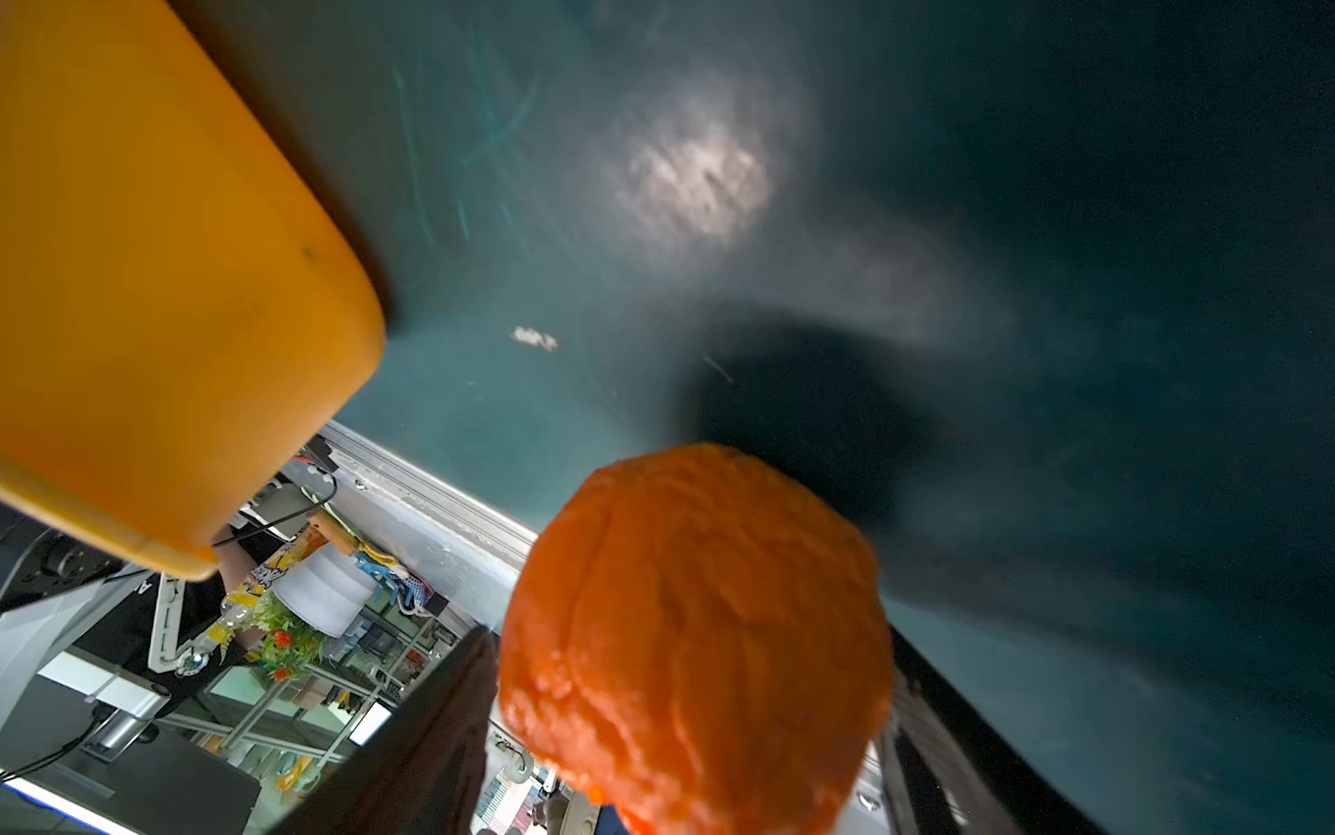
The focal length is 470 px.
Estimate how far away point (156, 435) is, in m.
0.09
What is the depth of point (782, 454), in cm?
9.0
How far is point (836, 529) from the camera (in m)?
0.08
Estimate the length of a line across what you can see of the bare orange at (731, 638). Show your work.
Physical size ≈ 6.0 cm
Edge pixels: (502, 638), (890, 638)
Size in pixels = 890 - 502 = 388 px
